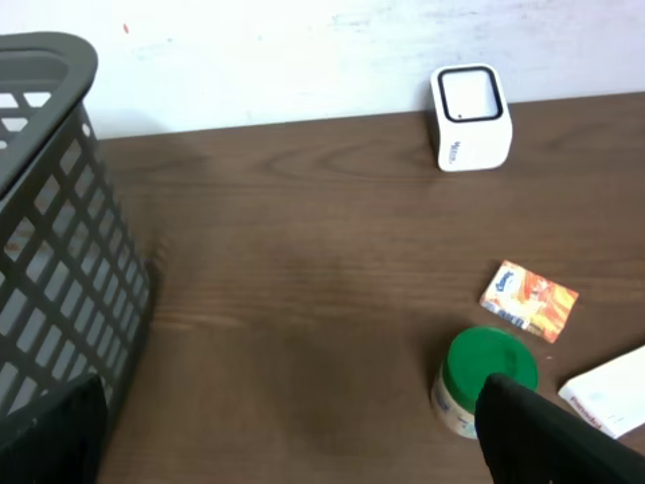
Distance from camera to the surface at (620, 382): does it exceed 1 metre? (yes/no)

no

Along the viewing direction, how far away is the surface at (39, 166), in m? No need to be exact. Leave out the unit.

0.23

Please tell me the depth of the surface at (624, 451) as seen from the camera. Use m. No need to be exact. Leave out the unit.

0.07

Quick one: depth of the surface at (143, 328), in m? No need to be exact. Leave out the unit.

0.43

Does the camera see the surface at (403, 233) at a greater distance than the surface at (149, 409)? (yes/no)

yes

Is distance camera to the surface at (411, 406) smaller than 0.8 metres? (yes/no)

yes

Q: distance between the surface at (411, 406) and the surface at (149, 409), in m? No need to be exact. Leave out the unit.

0.25

